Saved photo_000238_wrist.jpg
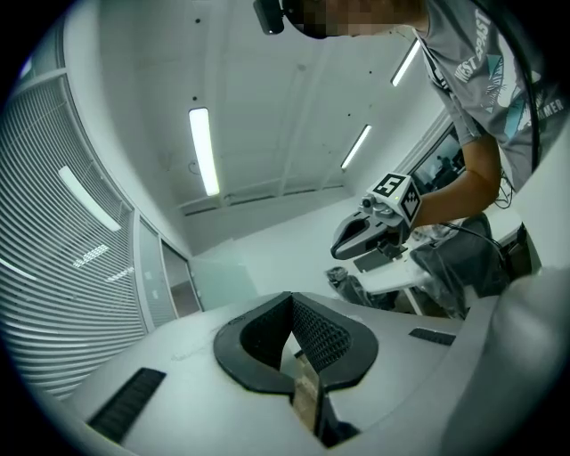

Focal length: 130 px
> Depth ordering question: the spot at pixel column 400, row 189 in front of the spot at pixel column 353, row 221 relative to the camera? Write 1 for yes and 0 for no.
1
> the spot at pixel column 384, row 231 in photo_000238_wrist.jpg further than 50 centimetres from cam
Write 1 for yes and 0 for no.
0
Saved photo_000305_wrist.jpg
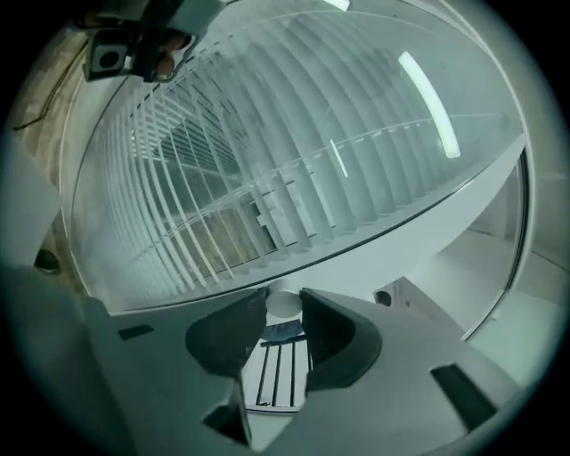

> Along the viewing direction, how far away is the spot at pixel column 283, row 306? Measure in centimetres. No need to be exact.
11
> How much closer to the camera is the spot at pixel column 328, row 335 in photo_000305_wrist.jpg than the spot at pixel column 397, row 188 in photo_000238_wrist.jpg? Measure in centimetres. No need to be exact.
12
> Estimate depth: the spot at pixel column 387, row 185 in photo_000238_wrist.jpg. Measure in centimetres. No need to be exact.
21
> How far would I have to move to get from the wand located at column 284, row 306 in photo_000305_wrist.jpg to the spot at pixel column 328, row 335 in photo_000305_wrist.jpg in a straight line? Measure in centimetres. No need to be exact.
5
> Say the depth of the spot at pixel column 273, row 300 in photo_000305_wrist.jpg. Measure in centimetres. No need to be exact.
11
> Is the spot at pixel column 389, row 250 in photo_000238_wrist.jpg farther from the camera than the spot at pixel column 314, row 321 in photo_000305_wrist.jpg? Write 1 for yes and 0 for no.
1
